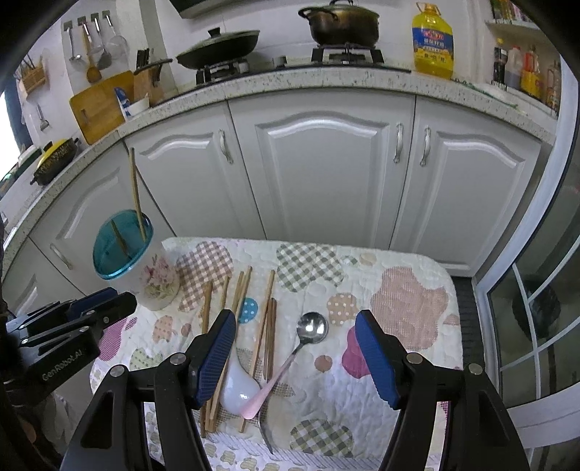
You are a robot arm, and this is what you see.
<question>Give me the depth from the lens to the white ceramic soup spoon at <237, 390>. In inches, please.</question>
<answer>Roughly 9.0in</answer>
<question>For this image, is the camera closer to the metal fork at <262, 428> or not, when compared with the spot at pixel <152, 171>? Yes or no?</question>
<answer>Yes</answer>
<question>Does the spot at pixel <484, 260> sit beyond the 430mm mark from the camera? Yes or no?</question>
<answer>Yes</answer>
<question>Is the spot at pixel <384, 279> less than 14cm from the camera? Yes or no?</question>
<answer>No</answer>
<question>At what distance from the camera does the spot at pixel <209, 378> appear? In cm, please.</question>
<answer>Roughly 7.4cm</answer>
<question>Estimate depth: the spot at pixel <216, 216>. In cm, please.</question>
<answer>Roughly 78.3cm</answer>
